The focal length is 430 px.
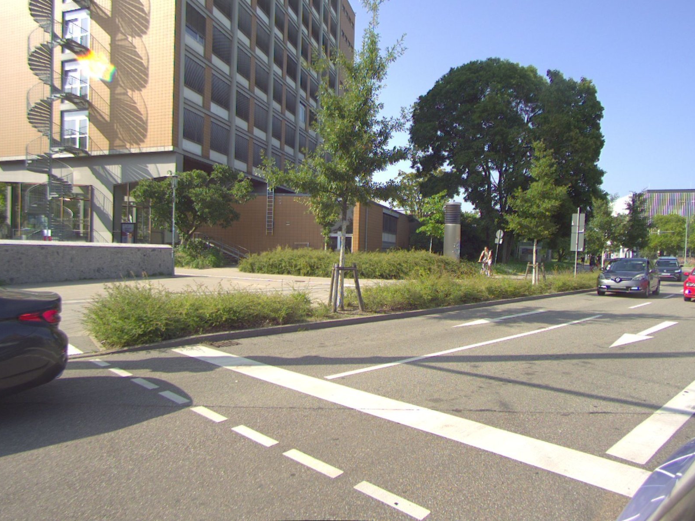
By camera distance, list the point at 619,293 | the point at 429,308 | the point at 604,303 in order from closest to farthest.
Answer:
the point at 429,308 → the point at 604,303 → the point at 619,293

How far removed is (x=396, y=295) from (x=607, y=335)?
4.83 meters

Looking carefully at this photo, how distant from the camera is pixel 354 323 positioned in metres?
9.54

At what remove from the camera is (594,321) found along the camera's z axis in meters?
10.4

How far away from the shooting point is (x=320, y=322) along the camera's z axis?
9.15 meters

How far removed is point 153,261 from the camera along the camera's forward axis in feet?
58.6

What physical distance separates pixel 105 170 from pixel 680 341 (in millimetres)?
33382

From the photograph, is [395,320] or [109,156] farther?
[109,156]

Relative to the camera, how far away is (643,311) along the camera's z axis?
12.7 m

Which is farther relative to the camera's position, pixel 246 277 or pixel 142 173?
pixel 142 173

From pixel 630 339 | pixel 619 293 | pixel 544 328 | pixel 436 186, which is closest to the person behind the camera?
pixel 630 339

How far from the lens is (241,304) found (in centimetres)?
825

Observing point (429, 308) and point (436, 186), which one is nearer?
point (429, 308)

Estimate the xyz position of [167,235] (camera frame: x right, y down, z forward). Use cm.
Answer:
(-1422, -192, 3317)

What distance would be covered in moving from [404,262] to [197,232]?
1668 cm

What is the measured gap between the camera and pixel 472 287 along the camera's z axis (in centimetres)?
1382

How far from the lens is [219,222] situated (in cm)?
2715

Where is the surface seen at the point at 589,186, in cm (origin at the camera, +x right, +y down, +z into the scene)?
(2102, -622, 3881)

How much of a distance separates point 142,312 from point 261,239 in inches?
977

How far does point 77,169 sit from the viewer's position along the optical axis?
102 ft

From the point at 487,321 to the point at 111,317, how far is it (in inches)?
311

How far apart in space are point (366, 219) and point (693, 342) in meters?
24.2

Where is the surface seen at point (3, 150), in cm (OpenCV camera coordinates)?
(-2755, -848, 3294)
